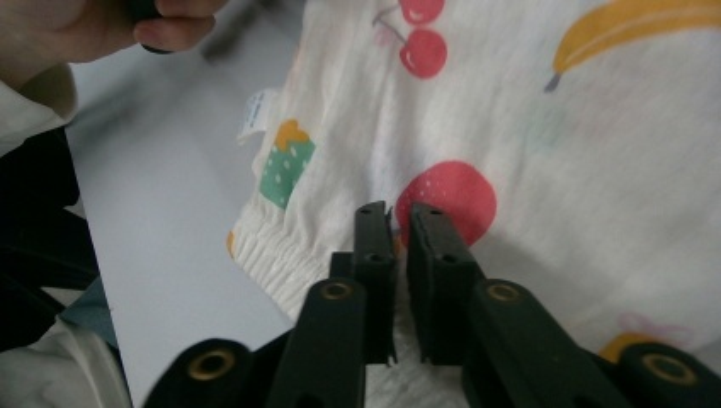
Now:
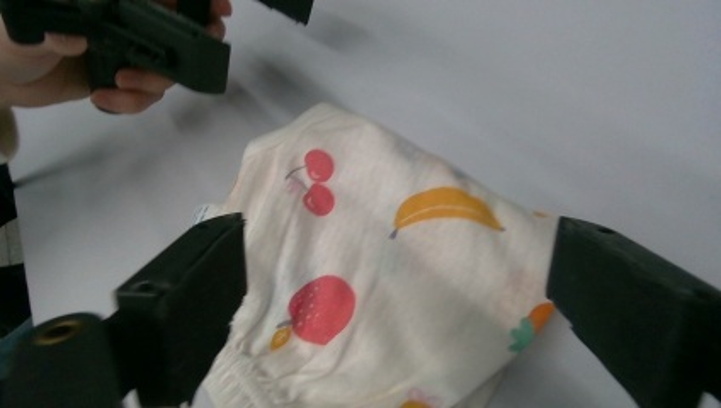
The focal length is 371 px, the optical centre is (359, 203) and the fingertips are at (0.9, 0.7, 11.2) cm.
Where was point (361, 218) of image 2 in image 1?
[491, 71]
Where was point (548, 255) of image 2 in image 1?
out of view
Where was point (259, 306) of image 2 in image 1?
[354, 210]
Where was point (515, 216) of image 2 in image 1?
out of view
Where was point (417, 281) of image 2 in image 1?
[601, 150]
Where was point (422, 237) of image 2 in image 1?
[610, 76]
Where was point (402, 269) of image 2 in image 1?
[570, 136]
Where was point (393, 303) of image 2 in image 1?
[558, 190]
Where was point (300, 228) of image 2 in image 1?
[399, 97]
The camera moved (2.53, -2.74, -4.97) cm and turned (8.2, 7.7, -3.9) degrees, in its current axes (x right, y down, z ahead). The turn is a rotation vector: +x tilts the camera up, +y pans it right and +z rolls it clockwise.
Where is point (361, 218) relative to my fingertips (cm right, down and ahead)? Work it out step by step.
In image 1: (491, 71)
Lens distortion: small
Without the rotation = (491, 71) rotated by (-8.2, -7.7, 3.9) degrees = (440, 139)
Parallax in x = 440 - 361 = 79 px
Pixels from centre = 440 - 359 = 81 px
Depth = (focal length * move right - pixels from centre * move ahead) / parallax = (371 * 2.53 - 81 * (-4.97)) / 79 = (938.63 - (-402.57)) / 79 = 1341.2 / 79 = 17.0 cm
Right of the camera = (x - centre x) * depth / focal length = (361 - 359) * 17.0 / 371 = 0.1 cm
Down from the camera = (y - centre y) * depth / focal length = (218 - 203) * 17.0 / 371 = 0.7 cm
From the fingertips = (right, down, depth) - fingertips = (0.1, 0.7, 17.0) - (0.9, 0.7, 11.2) = (-0.8, 0.0, 5.8) cm
Would the fingertips close on that exact spot? no
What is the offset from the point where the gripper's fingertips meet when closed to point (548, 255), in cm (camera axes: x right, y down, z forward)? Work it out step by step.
In image 1: out of view, so can't triangulate
Depth ≈ 14.9 cm
Right of the camera = (x - centre x) * depth / focal length = (548 - 359) * 14.9 / 371 = 7.6 cm
Down from the camera = (y - centre y) * depth / focal length = (255 - 203) * 14.9 / 371 = 2.1 cm
From the fingertips = (right, down, depth) - fingertips = (7.6, 2.1, 14.9) - (0.9, 0.7, 11.2) = (6.7, 1.4, 3.7) cm
Would the fingertips close on that exact spot? no
